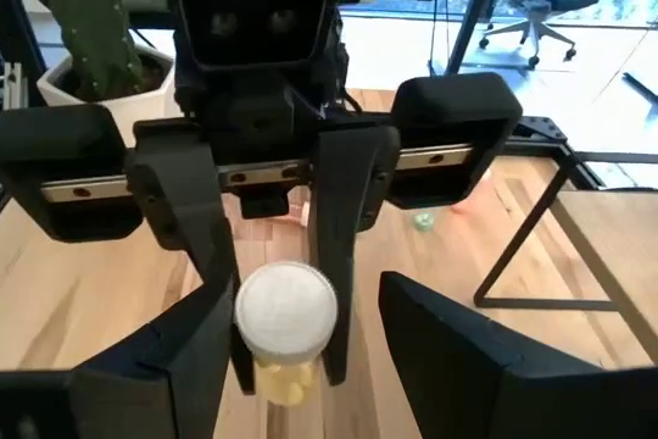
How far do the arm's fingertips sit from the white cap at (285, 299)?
1.3 cm

